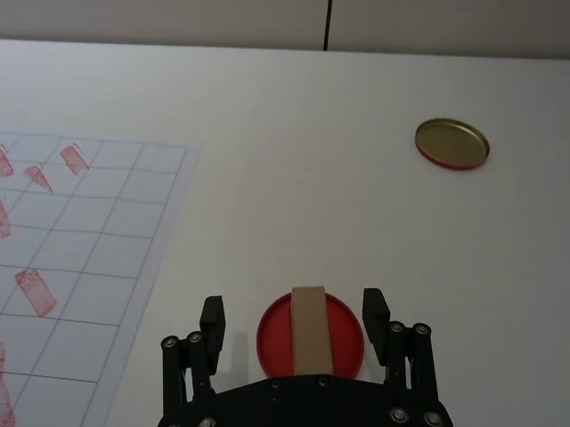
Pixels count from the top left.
depth from camera for the stamp at column 311, row 328
=> 18.0 cm.
depth from camera for the gold disc at column 452, row 144
=> 30.3 cm.
depth from camera for the bench at column 294, row 204
=> 27.0 cm.
depth from camera for point column 545, row 88
=> 34.7 cm.
